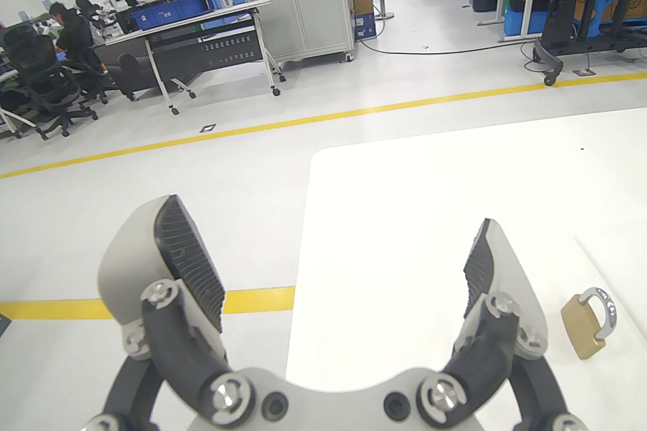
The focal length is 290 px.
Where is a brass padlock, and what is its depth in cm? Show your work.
Location: (588, 336)
Edge pixels: (579, 295), (603, 346)
Size in the image = √((603 - 579)² + (346 - 295)²) = 56 px
Actual size ≈ 4.2 cm
Distance from the camera = focal length × actual size / size in the image = 290 × 4.2 / 56 = 21.8 cm
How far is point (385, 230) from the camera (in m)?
0.36
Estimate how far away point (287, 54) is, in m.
2.99
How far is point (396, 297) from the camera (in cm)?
30.1
